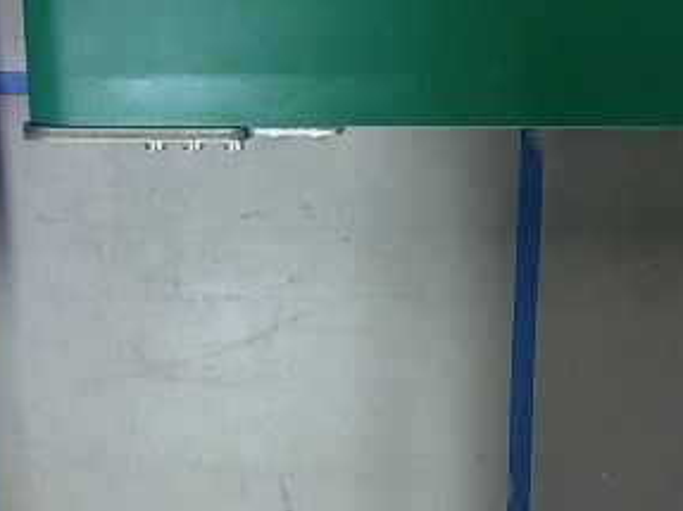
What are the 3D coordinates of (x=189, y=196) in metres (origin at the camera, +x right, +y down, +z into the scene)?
(-0.065, -0.026, 0.480)

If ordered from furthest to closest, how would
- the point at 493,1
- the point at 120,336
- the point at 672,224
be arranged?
the point at 120,336 → the point at 672,224 → the point at 493,1

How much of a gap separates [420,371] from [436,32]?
167 mm

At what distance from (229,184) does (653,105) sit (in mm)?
185

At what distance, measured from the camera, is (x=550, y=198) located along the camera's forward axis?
0.47 metres

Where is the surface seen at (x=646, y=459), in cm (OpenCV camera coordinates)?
(13.6, 9.2, 49.2)

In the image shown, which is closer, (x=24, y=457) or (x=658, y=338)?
(x=658, y=338)

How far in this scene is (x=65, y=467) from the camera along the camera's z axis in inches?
20.35

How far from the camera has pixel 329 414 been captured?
0.50m

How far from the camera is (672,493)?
0.49 m

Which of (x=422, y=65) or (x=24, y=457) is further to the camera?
(x=24, y=457)

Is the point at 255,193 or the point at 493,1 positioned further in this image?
the point at 255,193

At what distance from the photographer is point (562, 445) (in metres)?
0.49

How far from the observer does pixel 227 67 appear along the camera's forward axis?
39.8 cm

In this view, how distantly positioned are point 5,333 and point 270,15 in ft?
0.67

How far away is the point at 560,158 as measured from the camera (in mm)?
461

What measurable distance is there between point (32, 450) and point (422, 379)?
178mm

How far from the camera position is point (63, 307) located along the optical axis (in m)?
0.50

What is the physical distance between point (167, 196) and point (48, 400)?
4.28 inches

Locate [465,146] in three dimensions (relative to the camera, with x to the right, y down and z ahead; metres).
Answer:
(0.053, -0.046, 0.463)

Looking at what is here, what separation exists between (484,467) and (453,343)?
0.195ft

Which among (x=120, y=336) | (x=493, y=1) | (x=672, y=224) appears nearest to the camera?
(x=493, y=1)

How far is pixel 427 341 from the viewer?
48.7 cm
